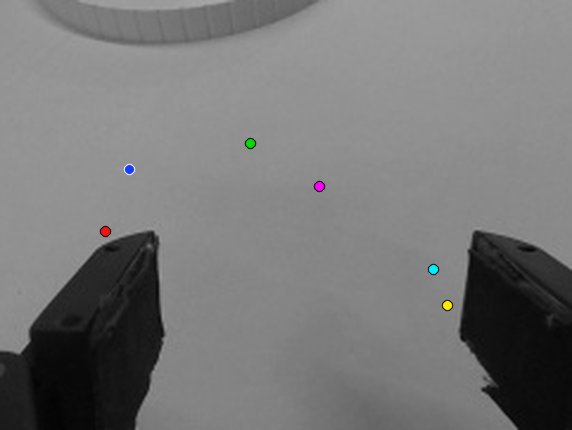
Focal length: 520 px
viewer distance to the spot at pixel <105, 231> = 16.8 centimetres
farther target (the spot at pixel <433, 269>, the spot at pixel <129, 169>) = The spot at pixel <129, 169>
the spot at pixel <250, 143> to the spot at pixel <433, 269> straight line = 7.9 centimetres
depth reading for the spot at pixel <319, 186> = 17.7 centimetres
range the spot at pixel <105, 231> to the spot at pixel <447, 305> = 10.9 centimetres
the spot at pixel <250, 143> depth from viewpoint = 19.1 centimetres
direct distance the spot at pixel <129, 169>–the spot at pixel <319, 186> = 6.8 centimetres
